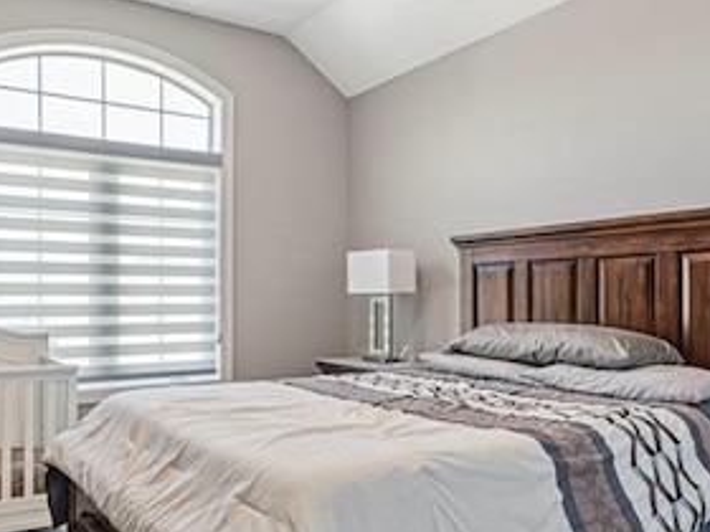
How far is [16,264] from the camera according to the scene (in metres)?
3.84

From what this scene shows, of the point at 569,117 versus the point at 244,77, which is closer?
the point at 569,117

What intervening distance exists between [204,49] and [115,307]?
1833 mm

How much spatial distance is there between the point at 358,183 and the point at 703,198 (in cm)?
255

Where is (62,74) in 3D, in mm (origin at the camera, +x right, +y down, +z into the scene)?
(-1821, -1177, 4083)

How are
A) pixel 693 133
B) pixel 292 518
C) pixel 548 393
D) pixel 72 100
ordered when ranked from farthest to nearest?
pixel 72 100 → pixel 693 133 → pixel 548 393 → pixel 292 518

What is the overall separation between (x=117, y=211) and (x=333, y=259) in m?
1.66

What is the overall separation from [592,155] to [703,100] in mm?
572

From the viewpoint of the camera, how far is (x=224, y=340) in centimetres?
455

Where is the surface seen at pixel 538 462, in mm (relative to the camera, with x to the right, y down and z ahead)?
(475, 518, 1781)

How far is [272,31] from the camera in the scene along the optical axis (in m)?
4.84

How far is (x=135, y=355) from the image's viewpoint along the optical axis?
4.27 meters

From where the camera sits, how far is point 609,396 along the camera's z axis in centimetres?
258

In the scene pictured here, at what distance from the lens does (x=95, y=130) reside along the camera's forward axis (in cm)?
416

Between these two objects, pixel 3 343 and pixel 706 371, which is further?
pixel 3 343

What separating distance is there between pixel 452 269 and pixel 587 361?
1600 millimetres

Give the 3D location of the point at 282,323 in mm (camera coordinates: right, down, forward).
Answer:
(-542, 420, 4841)

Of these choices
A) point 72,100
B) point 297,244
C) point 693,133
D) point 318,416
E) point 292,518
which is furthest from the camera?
point 297,244

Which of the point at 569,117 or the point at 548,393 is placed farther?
the point at 569,117

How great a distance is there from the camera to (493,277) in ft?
12.6

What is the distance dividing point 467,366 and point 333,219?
2304 mm

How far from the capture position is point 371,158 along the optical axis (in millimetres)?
5026

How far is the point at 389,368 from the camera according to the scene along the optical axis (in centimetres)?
348
